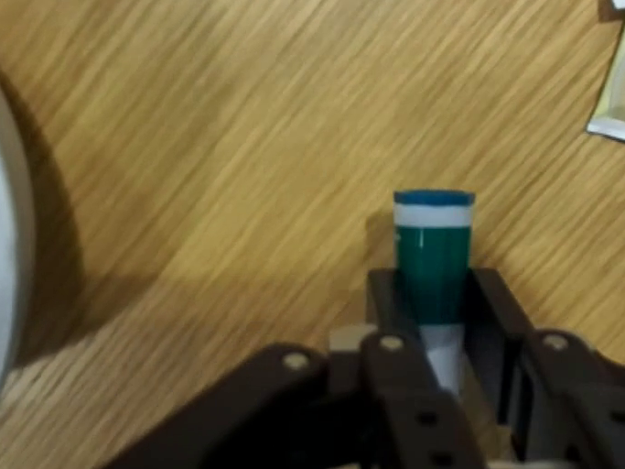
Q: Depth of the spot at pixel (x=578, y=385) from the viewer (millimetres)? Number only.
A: 111
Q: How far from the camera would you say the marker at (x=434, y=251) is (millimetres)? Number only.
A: 165
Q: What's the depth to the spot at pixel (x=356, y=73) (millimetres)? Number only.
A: 188
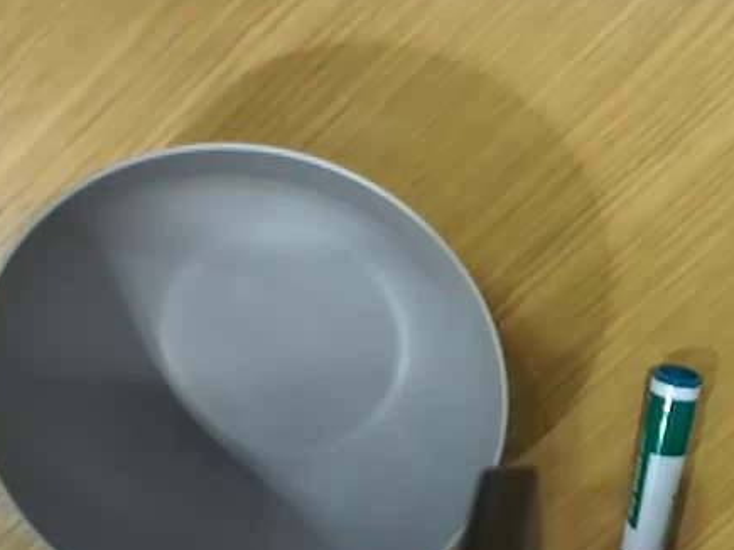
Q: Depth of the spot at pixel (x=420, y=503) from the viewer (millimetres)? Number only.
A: 443
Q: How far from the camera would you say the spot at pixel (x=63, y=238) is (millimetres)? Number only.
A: 422
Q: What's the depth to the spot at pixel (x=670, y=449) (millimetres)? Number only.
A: 458
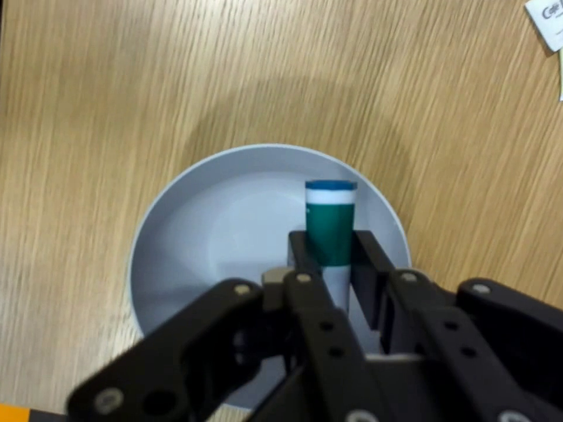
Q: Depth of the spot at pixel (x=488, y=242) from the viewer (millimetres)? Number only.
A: 327
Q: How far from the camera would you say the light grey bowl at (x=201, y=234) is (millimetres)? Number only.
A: 298
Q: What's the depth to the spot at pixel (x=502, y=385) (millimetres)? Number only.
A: 80
